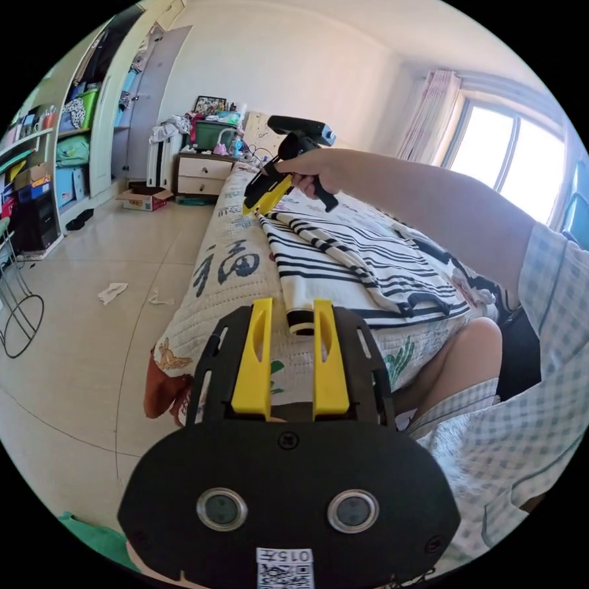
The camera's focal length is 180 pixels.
[request] Between the nightstand at column 198, row 173 and pixel column 300, row 235, how far is it, in centimetres? Reply in plain English.
[reply] Just about 170.4 cm.
[request] Work out how far pixel column 368, row 246 is from the camera's viewpoint. I need it in centimetres. Reply in plain English.
[reply] Approximately 43.6 cm.
[request] Pixel column 204, row 316 or the nightstand at column 198, row 173, which one's closer? Reply in plain English.
[reply] Pixel column 204, row 316, I think.
